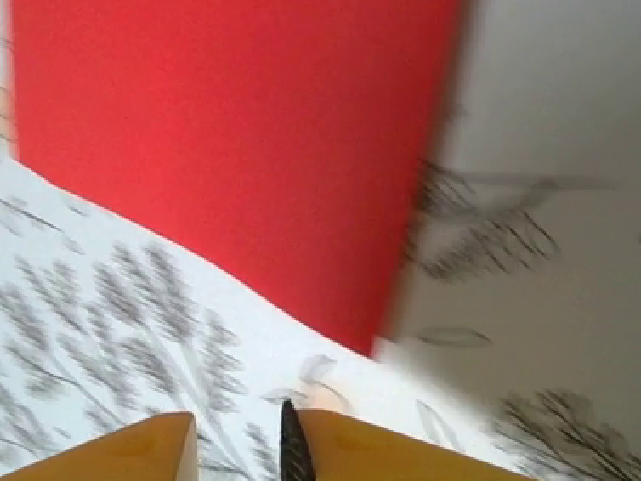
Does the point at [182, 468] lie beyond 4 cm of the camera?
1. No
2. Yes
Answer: 2
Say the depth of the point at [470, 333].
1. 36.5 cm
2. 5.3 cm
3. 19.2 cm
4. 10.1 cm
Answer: 4
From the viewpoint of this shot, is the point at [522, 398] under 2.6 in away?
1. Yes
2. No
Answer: 2
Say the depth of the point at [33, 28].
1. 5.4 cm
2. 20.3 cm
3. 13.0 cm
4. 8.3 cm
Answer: 3
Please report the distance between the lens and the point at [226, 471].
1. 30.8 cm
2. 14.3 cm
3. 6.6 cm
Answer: 2
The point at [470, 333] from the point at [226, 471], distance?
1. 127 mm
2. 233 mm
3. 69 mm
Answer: 3
